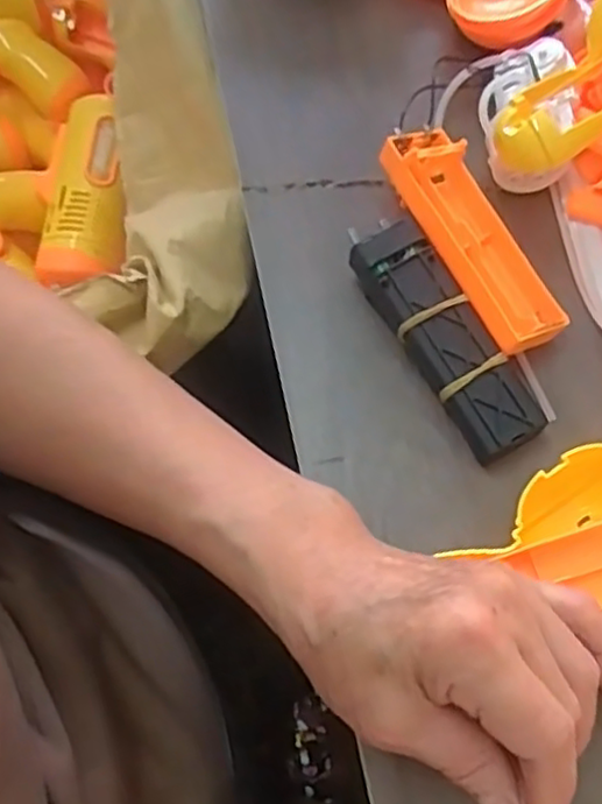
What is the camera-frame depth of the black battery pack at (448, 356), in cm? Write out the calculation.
Opposite edges: (373, 233), (522, 447)
True size parallel to the image plane ≈ 11.2 cm
Apparent size = √((522 − 373)² + (447 − 233)²) = 261 px
Focal length ≈ 770 px
Distance from the camera = focal length × true size ÷ apparent size = 770 × 11.2 ÷ 261 = 33.0 cm
